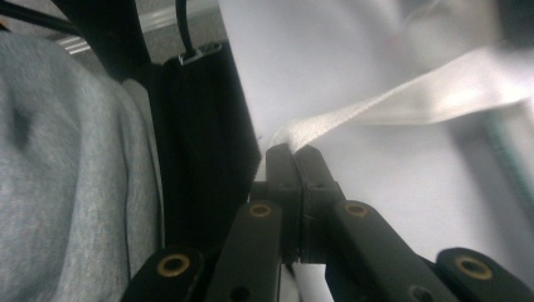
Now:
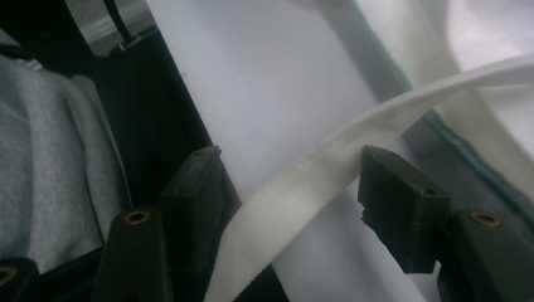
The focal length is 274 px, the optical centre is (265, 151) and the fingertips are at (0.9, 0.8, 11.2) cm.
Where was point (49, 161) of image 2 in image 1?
[94, 193]
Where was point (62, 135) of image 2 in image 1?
[111, 161]
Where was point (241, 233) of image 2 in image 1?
out of view
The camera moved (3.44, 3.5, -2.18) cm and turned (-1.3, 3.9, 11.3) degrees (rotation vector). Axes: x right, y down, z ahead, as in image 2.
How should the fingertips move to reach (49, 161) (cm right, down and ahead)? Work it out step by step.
In image 1: (94, 193)
Lens distortion: small
Without the rotation = (94, 193) rotated by (1.3, -3.9, -11.3) degrees = (80, 224)
Disparity in y = 224 - 161 = 63 px
Pixels from centre = 224 - 151 = 73 px
Depth = (focal length · move down - pixels from centre · move ahead) / disparity = (274 · 3.5 - 73 · (-2.18)) / 63 = (959 - (-159.14)) / 63 = 1118.14 / 63 = 17.7 cm
Right of the camera ≈ -14.1 cm
Down from the camera ≈ 0.7 cm
From the fingertips = (right, down, depth) - fingertips = (-14.1, 0.7, 17.7) - (0.9, 0.8, 11.2) = (-15.0, -0.1, 6.5) cm
If I closed now, would that point be between the fingertips? no
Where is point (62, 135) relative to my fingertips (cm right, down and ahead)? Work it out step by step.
In image 1: (111, 161)
Lens distortion: small
Without the rotation = (111, 161) rotated by (1.3, -3.9, -11.3) degrees = (90, 188)
Disparity in y = 188 - 135 = 53 px
Pixels from centre = 188 - 151 = 37 px
Depth = (focal length · move down - pixels from centre · move ahead) / disparity = (274 · 3.5 - 37 · (-2.18)) / 53 = (959 - (-80.66)) / 53 = 1039.66 / 53 = 19.6 cm
Right of the camera ≈ -14.7 cm
Down from the camera ≈ -1.2 cm
From the fingertips = (right, down, depth) - fingertips = (-14.7, -1.2, 19.6) - (0.9, 0.8, 11.2) = (-15.6, -2.0, 8.4) cm
If I closed now, would that point be between the fingertips? no
